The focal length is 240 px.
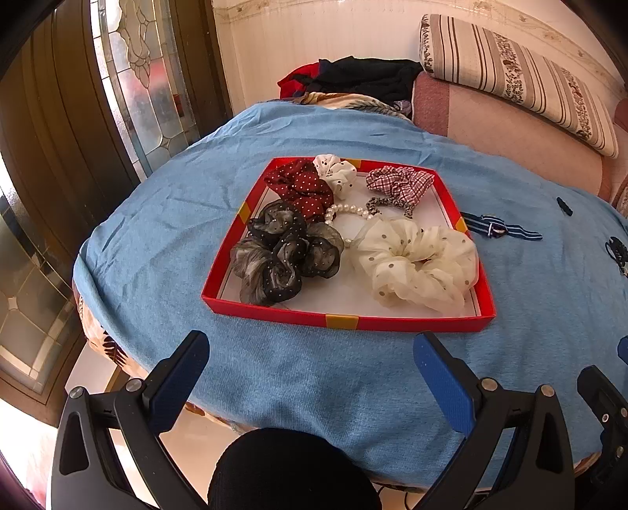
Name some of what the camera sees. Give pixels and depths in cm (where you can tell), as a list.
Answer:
- dark sheer scrunchie (283, 254): 19.2 cm
- red tray (345, 320): 18.5 cm
- plaid scrunchie (400, 182): 29.7 cm
- small white scrunchie (338, 172): 29.4 cm
- blue tablecloth (165, 219): 32.7 cm
- pearl bracelet (349, 209)

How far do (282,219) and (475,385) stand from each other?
0.642 feet

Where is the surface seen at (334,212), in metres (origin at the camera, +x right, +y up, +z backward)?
(0.026, 0.060, -0.280)

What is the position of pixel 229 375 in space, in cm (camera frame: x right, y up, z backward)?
(-7.2, -9.7, -18.3)

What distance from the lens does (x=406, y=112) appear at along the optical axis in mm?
591

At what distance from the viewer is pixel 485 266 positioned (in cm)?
24.0

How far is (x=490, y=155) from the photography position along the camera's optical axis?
0.51 m

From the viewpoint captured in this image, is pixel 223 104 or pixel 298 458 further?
pixel 223 104

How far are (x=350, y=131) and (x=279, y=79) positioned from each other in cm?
70.2

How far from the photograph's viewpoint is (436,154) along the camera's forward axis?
424 mm

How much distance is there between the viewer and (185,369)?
82 mm

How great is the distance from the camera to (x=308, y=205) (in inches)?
10.54

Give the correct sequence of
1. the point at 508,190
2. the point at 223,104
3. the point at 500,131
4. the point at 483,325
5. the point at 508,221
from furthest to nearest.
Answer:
the point at 223,104, the point at 500,131, the point at 508,190, the point at 508,221, the point at 483,325

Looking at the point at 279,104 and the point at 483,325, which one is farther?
the point at 279,104

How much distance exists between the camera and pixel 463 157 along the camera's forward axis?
0.43 metres

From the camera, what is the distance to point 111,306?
23.6 centimetres

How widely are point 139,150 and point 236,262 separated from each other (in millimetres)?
837

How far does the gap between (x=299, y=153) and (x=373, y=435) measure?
0.46 metres
